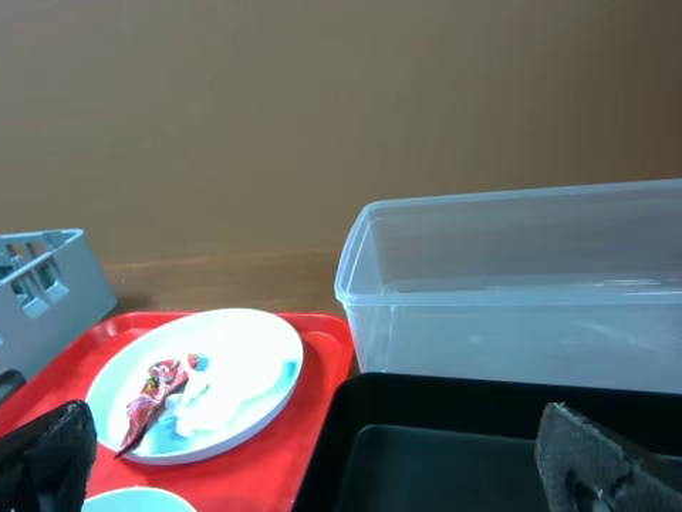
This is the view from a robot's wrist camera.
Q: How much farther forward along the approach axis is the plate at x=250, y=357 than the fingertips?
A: 0.271 meters.
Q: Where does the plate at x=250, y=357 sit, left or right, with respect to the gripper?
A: Left, no doubt.
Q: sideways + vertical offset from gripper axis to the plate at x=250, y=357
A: Go 0.061 meters left and 0.188 meters down.
